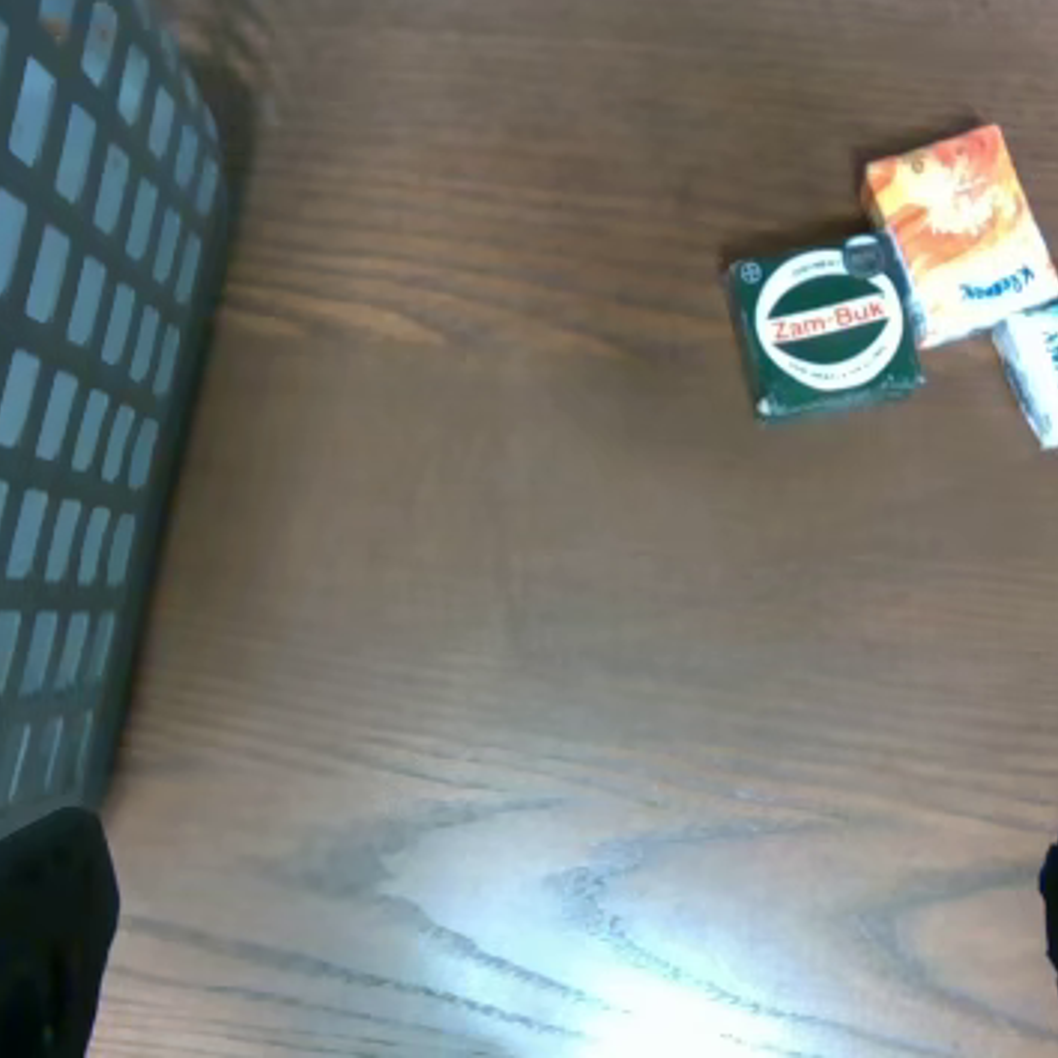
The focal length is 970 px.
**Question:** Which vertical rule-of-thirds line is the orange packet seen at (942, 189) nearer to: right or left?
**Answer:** Right

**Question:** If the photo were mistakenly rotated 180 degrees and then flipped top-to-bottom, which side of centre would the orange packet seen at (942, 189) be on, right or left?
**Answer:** Left

